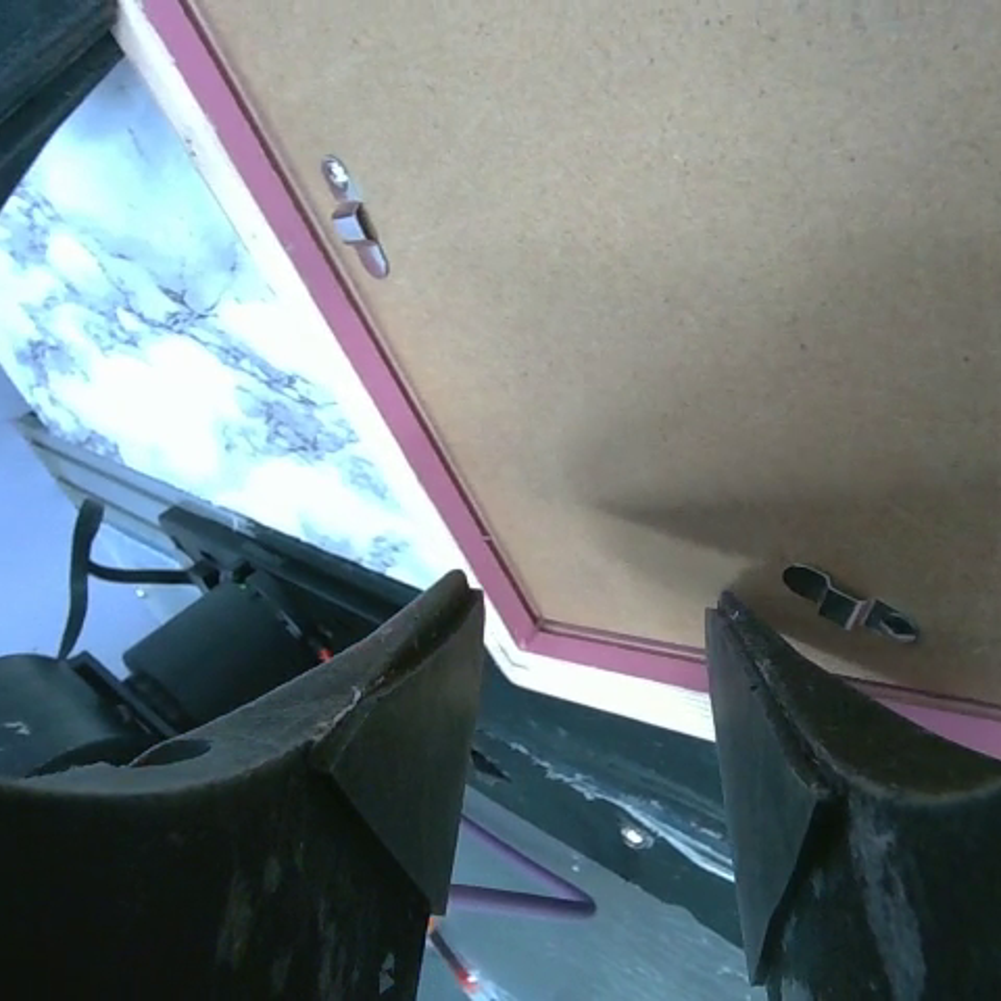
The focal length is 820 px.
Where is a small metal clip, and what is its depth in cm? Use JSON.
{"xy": [851, 614], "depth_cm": 13.8}
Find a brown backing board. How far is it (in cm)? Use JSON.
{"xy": [889, 293], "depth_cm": 10.0}
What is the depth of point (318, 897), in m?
0.07
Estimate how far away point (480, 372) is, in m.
0.16
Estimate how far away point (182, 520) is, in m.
0.39
